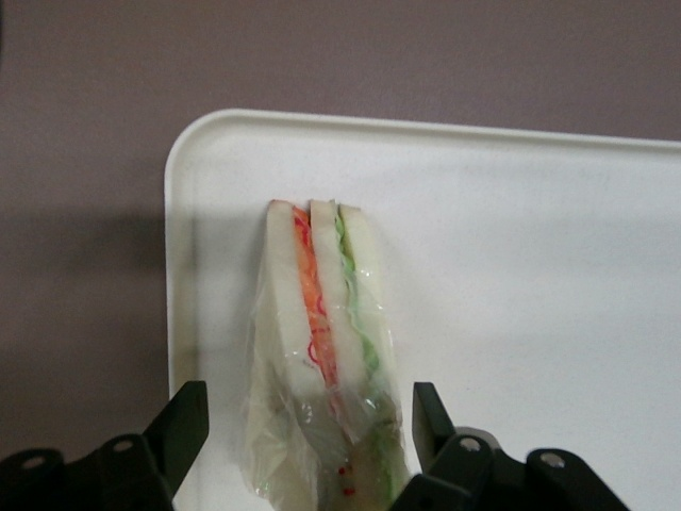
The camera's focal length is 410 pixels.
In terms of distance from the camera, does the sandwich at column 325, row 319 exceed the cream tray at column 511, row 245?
no
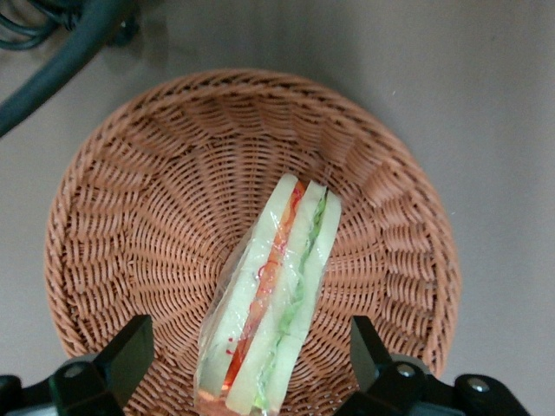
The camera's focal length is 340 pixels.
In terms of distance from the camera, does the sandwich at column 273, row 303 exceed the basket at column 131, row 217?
no
